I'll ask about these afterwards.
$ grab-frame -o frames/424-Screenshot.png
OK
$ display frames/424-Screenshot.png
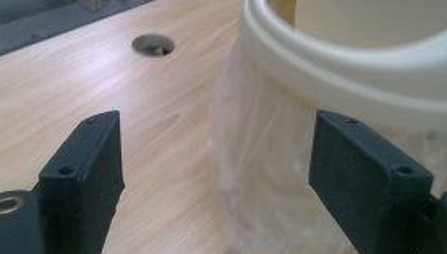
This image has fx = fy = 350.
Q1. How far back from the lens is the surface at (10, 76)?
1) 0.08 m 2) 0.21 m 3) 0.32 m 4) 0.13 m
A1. 3

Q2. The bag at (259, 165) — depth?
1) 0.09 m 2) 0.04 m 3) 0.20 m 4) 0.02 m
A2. 3

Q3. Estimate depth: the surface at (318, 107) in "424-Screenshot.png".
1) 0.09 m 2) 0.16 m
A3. 2

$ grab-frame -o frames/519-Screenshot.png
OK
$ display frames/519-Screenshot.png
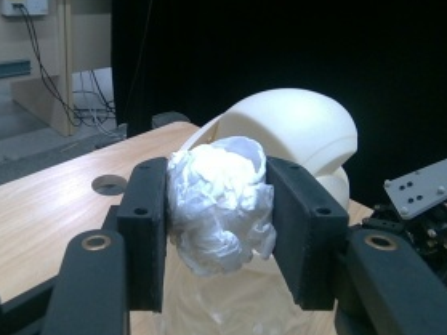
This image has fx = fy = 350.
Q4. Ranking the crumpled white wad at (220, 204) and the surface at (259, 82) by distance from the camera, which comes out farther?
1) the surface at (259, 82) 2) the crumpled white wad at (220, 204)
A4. 1

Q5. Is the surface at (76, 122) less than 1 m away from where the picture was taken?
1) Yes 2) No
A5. 2

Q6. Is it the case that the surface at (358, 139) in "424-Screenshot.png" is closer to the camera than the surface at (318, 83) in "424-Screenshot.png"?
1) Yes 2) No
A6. 1

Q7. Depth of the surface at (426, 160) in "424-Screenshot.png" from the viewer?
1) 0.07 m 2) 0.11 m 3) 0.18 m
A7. 3

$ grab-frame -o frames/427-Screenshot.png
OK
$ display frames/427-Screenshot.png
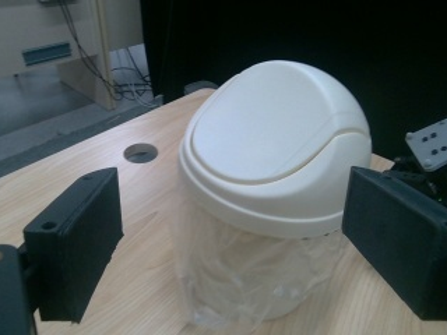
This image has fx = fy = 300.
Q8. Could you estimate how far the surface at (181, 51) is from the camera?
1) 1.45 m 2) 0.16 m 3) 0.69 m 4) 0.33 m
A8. 1

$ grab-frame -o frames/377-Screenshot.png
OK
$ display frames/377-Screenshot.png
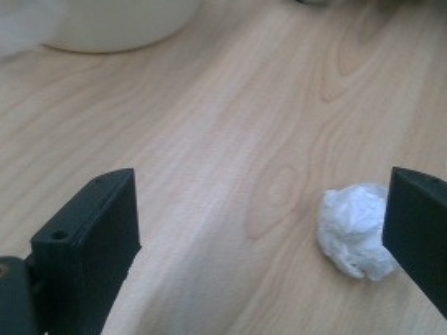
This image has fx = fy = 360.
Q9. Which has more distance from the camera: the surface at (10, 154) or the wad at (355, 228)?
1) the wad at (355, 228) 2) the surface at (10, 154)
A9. 2

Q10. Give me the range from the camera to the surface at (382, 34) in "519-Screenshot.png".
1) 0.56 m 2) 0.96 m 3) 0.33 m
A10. 2

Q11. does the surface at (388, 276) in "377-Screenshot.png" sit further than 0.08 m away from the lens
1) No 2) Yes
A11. 2

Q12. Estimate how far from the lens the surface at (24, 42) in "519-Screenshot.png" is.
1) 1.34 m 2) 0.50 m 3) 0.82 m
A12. 1

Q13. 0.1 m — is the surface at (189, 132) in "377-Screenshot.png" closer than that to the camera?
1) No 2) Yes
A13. 1

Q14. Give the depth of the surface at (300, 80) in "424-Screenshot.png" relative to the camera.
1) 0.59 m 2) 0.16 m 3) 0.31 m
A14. 2

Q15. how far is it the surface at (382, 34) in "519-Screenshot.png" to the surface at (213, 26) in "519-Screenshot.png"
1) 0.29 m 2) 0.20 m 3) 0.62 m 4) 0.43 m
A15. 3

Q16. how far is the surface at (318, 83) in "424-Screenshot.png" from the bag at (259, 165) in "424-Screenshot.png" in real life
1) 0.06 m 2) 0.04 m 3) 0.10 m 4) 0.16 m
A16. 1

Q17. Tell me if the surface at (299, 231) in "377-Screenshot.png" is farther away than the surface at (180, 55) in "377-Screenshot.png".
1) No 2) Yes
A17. 1

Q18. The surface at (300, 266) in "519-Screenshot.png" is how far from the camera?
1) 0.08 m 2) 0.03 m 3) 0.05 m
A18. 1

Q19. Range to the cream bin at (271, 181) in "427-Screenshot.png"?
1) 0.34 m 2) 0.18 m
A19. 2

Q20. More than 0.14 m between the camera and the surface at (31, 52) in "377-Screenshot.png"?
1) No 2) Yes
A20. 2

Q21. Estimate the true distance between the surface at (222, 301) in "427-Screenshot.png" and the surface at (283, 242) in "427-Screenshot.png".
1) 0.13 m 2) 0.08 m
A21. 2

